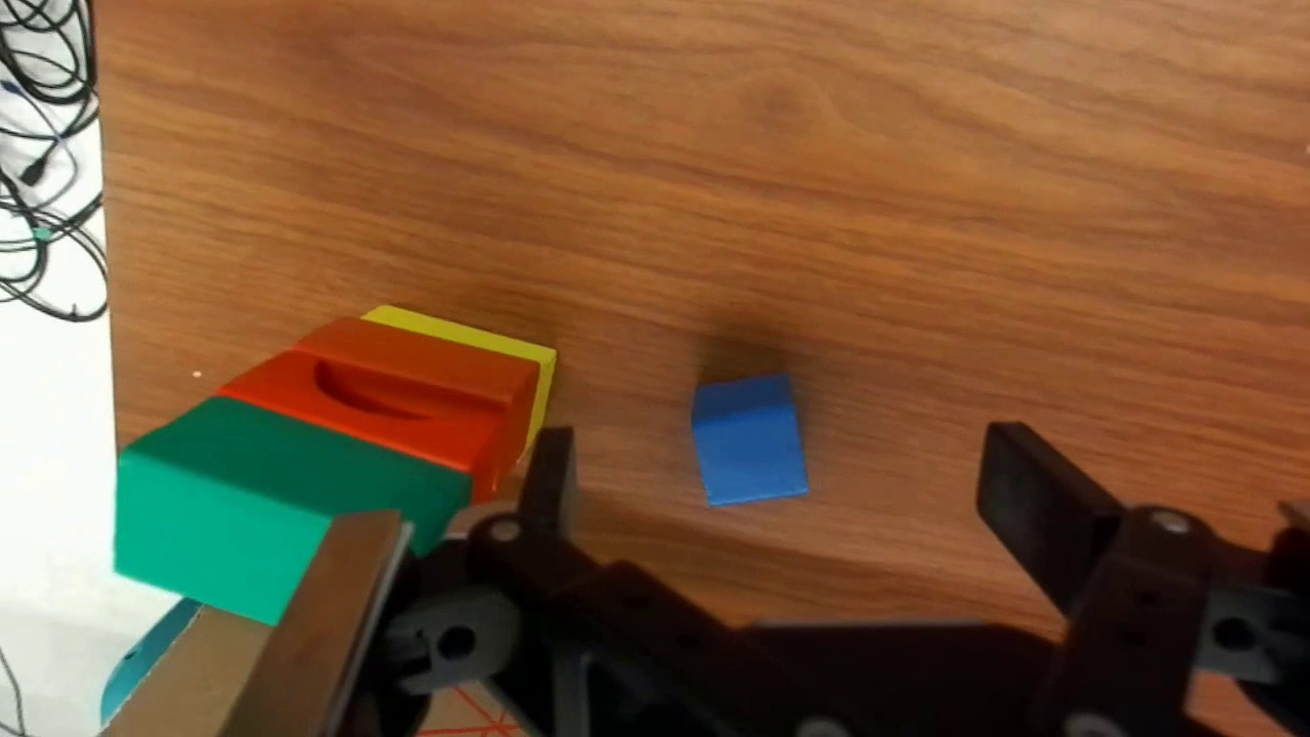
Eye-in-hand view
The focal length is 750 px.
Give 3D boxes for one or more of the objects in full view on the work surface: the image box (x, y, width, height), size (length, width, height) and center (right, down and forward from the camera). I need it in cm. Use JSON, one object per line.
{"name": "blue cube", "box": [692, 375, 117, 132], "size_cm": [3.2, 3.0, 3.1], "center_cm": [2.9, 1.9, 23.3]}

